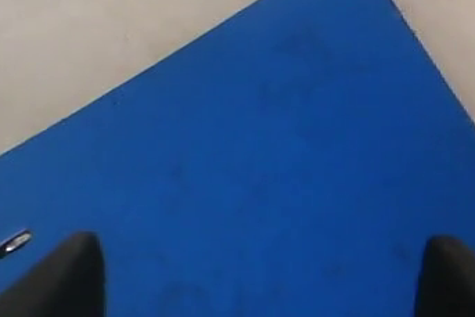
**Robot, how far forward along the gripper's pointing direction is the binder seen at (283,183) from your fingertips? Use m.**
approximately 0.07 m

